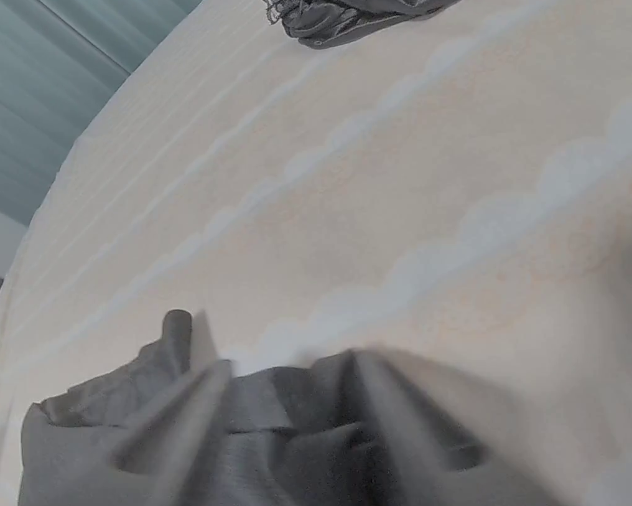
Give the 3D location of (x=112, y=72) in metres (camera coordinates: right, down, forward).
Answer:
(-0.996, -0.855, 1.232)

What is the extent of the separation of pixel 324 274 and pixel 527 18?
14.0 cm

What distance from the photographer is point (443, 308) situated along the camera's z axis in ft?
0.299

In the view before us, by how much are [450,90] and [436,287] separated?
8.1 centimetres

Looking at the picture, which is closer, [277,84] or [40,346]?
[277,84]

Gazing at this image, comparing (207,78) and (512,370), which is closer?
(512,370)

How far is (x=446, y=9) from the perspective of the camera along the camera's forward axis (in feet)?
0.441

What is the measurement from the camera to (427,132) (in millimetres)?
117

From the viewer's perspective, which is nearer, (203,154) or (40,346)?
(203,154)

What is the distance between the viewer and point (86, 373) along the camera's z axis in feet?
0.653

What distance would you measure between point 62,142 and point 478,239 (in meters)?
2.126

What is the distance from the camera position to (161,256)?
0.651 feet

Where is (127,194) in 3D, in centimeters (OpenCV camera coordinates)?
(-19.6, -5.6, 30.0)

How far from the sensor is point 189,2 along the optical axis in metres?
1.066

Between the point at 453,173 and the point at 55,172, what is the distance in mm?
2284

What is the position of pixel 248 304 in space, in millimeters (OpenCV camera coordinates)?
(-28, 22, 136)

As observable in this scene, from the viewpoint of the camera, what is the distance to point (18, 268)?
651 mm

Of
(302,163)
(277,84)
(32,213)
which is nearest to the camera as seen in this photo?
(302,163)

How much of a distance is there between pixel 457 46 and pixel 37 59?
1881mm

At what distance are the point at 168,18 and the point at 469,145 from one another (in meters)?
1.568

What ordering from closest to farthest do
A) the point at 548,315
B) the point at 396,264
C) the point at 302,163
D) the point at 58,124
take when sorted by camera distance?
1. the point at 548,315
2. the point at 396,264
3. the point at 302,163
4. the point at 58,124

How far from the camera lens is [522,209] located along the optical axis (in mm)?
87

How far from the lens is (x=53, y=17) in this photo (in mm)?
919
